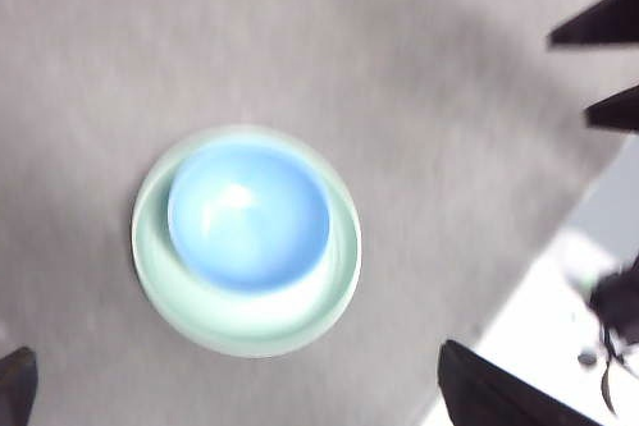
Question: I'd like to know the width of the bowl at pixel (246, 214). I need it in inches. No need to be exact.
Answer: around 5 inches

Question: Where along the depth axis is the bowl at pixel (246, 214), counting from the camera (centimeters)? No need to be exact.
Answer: around 54 centimeters

